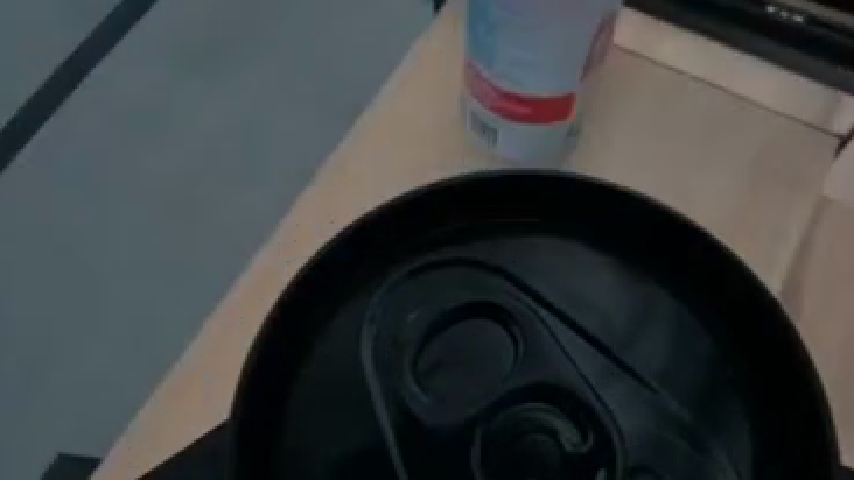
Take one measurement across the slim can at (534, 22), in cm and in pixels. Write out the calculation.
Real size ≈ 5.2 cm
Edge pixels: (467, 17), (611, 28)
Size in the image = √((611 − 467)² + (28 − 17)²) = 144 px
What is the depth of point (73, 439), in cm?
126.0
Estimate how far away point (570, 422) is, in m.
0.073
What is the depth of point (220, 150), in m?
1.506
